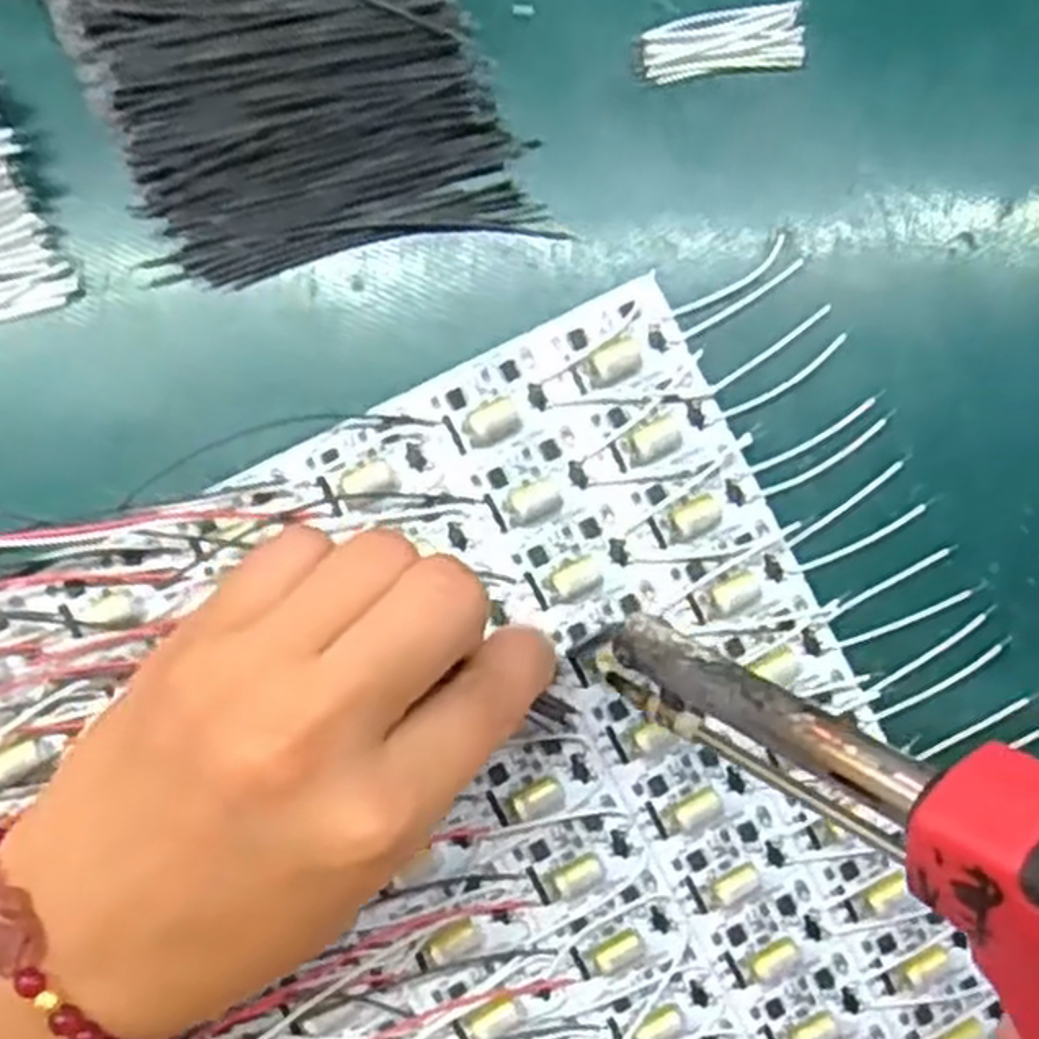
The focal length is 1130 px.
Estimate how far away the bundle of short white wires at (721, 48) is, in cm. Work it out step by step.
Endpoints: (636, 55), (806, 34)
True size ≈ 4.5 cm
Apparent size = √((806 − 636)² + (55 − 34)²) = 171 px
Depth = focal length × true size ÷ apparent size = 1130 × 4.5 ÷ 171 = 29.7 cm
